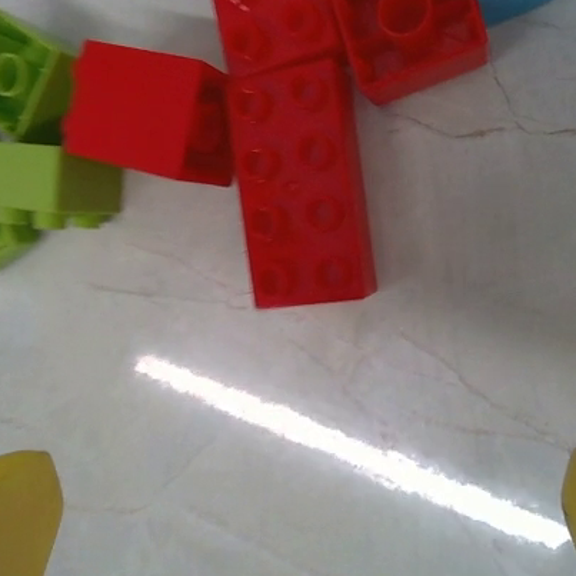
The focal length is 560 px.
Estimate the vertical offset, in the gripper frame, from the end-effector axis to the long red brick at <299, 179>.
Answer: up 2.7 cm
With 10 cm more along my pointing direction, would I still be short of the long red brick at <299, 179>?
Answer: no
